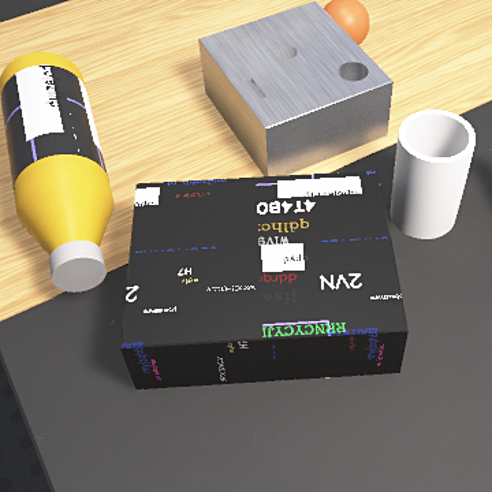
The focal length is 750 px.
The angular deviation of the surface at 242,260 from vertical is 90 deg.
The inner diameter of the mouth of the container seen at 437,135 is 3.7 centimeters.
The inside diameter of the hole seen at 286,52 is 1.6 centimeters.
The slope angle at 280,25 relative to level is 0 deg.
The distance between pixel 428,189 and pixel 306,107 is 9.9 centimeters.
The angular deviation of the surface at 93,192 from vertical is 36 deg.
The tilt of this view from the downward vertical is 39 deg.
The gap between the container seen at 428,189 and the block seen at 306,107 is 5.1 centimeters.
